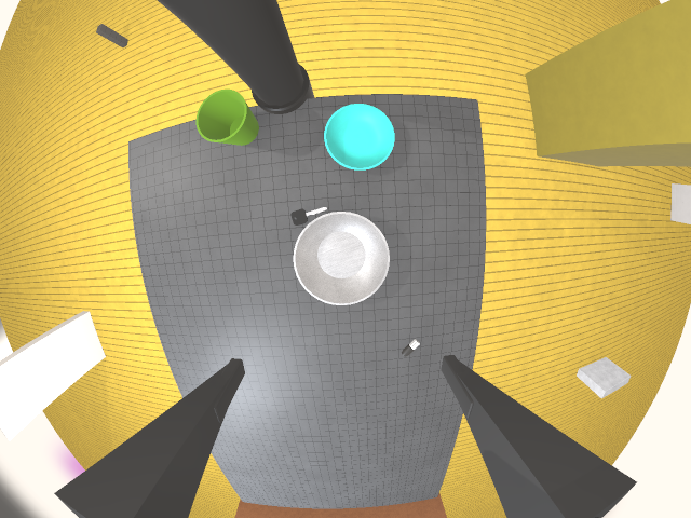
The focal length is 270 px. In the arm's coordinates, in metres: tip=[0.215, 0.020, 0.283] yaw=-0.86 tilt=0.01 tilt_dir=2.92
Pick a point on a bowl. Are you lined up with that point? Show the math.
Bowl: pixel (341, 258)
Spot straight below the gripper: (342, 247)
Gap right in the image ≈ -0.002 m
Gap up in the image ≈ -0.018 m
Image right, in the arm's axes = (cos(yaw), sin(yaw)) = (cos(-0.86), sin(-0.86)) = (0.652, -0.758)
Image up, in the arm's axes = (-sin(yaw), cos(yaw)) = (0.758, 0.652)
Move = gap right × image right + gap up × image up = -0.002 × (0.652, -0.758) + (-0.018) × (0.758, 0.652) = (-0.015, -0.010) m
Goal = tip + move = (0.215, 0.020) + (-0.015, -0.010) = (0.200, 0.010) m
Distance to move = √((-0.015)² + (-0.010)²) = 0.018 m
Lined up (within 0.02 m)? 0.018 < 0.02, so yes
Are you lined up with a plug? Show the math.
Plug: pixel (410, 348)
Spot straight below the gripper: (342, 247)
Gap right in the image ≈ 0.115 m
Gap up in the image ≈ -0.176 m
Image right, in the arm's axes = (cos(yaw), sin(yaw)) = (cos(-0.86), sin(-0.86)) = (0.652, -0.758)
Image up, in the arm's axes = (-sin(yaw), cos(yaw)) = (0.758, 0.652)
Move = gap right × image right + gap up × image up = 0.115 × (0.652, -0.758) + (-0.176) × (0.758, 0.652) = (-0.058, -0.202) m
Goal = tip + move = (0.215, 0.020) + (-0.058, -0.202) = (0.157, -0.182) m
Distance to move = √((-0.058)² + (-0.202)²) = 0.210 m
Lined up (within 0.02 m)? 0.210 ≥ 0.02, so no
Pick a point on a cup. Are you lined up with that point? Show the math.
Cup: pixel (227, 119)
Spot straight below the gripper: (342, 247)
Gap right in the image ≈ -0.174 m
Gap up in the image ≈ 0.204 m
Image right, in the arm's axes = (cos(yaw), sin(yaw)) = (cos(-0.86), sin(-0.86)) = (0.652, -0.758)
Image up, in the arm's axes = (-sin(yaw), cos(yaw)) = (0.758, 0.652)
Move = gap right × image right + gap up × image up = -0.174 × (0.652, -0.758) + 0.204 × (0.758, 0.652) = (0.041, 0.265) m
Goal = tip + move = (0.215, 0.020) + (0.041, 0.265) = (0.256, 0.285) m
Distance to move = √(0.041² + 0.265²) = 0.268 m
Lined up (within 0.02 m)? 0.268 ≥ 0.02, so no
